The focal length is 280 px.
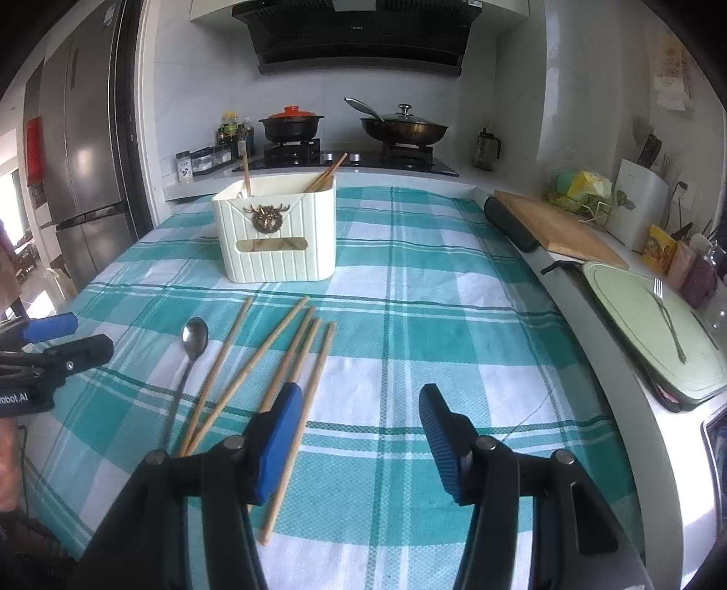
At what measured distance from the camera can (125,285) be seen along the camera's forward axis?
366mm

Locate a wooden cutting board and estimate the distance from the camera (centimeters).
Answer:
[555,227], 40.5 centimeters

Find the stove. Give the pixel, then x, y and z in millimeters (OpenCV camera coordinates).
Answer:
(352,161), at (-23, -501, 819)

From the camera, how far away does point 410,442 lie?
20.3 centimetres

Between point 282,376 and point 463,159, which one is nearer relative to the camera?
point 282,376

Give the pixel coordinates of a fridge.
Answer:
(87, 182)

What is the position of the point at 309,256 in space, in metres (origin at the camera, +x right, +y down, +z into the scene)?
(-0.064, -0.074, 0.350)

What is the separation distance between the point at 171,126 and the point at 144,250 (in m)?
0.598

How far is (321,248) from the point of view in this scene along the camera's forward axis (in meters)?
0.347

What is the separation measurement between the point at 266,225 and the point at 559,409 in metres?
0.387

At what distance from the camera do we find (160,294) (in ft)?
1.132

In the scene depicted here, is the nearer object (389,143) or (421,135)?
(421,135)

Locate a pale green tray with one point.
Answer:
(700, 377)

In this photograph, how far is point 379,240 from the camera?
47.7 cm

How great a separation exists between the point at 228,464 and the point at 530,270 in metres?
0.505

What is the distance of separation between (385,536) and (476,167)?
128.3cm

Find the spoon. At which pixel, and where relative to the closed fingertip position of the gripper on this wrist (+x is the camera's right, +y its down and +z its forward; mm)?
(194, 336), offset (-177, -13, 132)

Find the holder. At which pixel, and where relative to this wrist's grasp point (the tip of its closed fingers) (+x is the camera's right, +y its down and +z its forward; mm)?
[277, 236], offset (-102, -133, 199)

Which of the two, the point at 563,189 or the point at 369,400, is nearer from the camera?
the point at 369,400

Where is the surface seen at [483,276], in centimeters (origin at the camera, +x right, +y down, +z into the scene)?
(19.0, -5.8, 39.7)

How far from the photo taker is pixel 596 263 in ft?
1.039

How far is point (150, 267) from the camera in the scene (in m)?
0.408

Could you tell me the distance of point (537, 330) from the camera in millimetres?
305
